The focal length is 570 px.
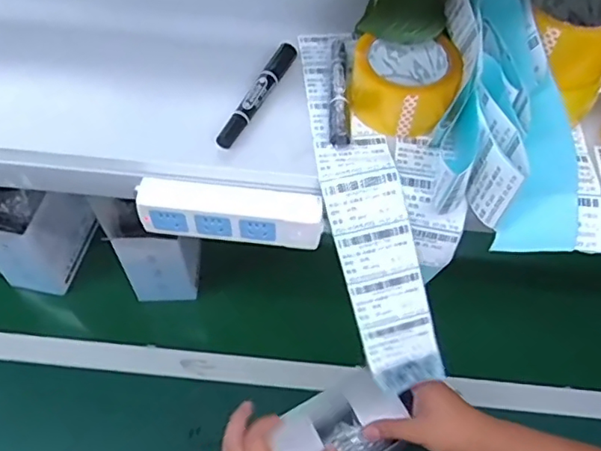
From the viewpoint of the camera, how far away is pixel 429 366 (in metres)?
0.58

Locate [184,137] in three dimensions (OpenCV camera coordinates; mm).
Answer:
(-112, -84, 552)

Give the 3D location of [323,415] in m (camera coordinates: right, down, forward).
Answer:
(0.027, 0.221, 0.661)

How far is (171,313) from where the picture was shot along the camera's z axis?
1147 millimetres

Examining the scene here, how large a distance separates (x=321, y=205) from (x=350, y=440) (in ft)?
0.97

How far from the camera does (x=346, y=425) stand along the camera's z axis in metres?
0.66

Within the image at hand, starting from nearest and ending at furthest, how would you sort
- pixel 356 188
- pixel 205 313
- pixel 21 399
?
pixel 356 188 → pixel 21 399 → pixel 205 313

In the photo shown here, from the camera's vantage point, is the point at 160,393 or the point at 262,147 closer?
the point at 262,147

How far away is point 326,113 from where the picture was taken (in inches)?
21.99

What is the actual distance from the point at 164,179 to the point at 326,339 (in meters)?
0.63

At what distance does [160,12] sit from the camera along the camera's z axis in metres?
0.70

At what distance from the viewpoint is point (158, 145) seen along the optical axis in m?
0.56

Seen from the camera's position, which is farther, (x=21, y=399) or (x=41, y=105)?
(x=21, y=399)

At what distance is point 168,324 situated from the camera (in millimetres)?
1148

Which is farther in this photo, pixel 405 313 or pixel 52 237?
pixel 52 237

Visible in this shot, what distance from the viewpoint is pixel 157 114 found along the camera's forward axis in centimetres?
59.7

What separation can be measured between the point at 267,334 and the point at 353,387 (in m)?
0.31

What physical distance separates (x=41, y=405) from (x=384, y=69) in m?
0.69

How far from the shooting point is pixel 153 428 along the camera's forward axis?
2.822ft

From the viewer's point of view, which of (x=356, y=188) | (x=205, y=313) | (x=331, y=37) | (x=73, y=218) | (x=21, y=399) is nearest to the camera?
(x=356, y=188)

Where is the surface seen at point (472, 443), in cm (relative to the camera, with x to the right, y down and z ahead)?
(18.3, 23.2, 60.0)

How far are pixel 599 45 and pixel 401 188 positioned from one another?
212 mm

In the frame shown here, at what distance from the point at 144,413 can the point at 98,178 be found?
0.45 metres
